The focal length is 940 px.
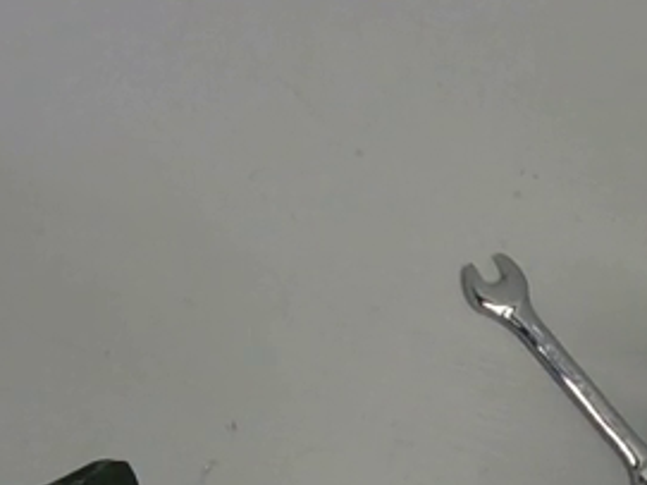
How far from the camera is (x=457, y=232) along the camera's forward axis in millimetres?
463

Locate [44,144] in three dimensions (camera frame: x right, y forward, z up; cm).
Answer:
(-12.2, 44.1, 4.2)

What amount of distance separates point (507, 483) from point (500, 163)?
168 millimetres

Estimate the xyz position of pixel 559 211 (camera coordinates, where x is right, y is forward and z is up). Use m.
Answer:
(0.123, 0.481, 0.016)

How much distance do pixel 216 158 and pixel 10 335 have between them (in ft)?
0.40

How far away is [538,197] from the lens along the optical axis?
48.2 centimetres

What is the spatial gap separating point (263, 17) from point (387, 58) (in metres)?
0.07

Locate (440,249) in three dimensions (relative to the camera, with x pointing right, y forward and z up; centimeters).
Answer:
(5.8, 45.8, -0.4)

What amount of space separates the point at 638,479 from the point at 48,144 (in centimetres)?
31.2

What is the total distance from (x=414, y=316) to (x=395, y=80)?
12.9 cm

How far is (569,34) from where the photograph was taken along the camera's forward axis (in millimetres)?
532

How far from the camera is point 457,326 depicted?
442mm

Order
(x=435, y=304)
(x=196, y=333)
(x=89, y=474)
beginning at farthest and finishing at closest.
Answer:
1. (x=435, y=304)
2. (x=196, y=333)
3. (x=89, y=474)

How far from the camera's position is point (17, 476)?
1.239 feet

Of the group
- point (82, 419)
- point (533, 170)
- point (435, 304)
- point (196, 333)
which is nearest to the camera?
point (82, 419)

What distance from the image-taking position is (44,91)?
17.82 inches

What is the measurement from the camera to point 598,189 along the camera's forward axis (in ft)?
1.61

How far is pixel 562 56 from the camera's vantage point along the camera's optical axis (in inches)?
20.65

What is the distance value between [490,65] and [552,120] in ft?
0.14

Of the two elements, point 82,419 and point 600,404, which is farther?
point 600,404

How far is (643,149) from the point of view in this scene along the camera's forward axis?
509mm

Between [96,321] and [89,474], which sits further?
[96,321]

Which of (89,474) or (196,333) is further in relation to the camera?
(196,333)
